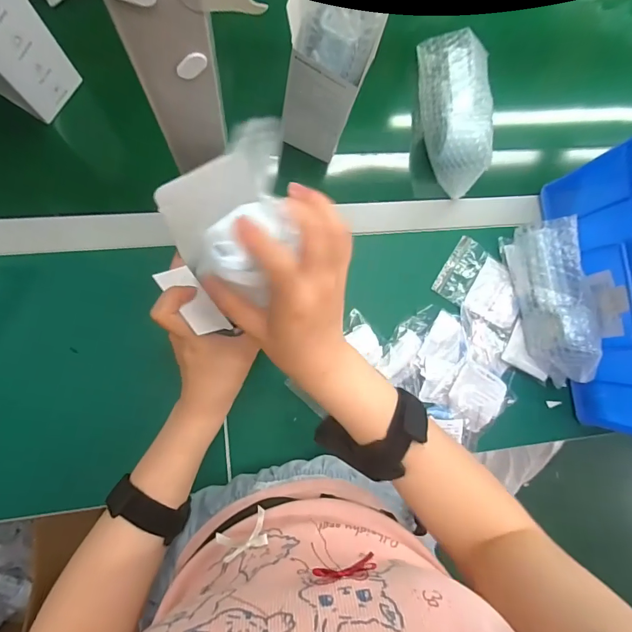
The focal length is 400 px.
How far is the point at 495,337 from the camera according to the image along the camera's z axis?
52.4cm

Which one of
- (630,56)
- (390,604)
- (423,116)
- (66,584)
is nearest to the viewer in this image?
(390,604)

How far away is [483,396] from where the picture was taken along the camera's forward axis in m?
0.51

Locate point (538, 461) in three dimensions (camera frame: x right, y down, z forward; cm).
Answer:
(57.0, 37.3, 103.4)

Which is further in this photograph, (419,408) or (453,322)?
(453,322)

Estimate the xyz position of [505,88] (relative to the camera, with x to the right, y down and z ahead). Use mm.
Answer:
(617, -739, 1312)

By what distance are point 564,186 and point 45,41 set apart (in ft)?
2.04

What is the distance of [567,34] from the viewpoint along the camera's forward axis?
1.14 meters

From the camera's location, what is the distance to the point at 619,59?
1058 millimetres

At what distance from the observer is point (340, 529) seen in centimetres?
29.9

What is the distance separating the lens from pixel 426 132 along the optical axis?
532mm

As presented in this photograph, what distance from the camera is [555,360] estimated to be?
49.8cm

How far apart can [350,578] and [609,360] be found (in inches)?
17.60

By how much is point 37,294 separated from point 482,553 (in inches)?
20.67

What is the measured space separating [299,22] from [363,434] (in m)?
0.36

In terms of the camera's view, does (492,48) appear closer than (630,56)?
No

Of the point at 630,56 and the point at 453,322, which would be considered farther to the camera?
the point at 630,56

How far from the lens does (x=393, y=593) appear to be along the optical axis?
7.88 inches

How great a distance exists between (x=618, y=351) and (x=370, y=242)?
321mm

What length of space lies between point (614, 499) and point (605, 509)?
0.06 meters

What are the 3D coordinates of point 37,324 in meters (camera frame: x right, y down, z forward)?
(-0.331, 0.010, 0.479)

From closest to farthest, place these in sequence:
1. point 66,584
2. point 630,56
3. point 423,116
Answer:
point 66,584
point 423,116
point 630,56

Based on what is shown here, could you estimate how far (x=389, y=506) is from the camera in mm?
382
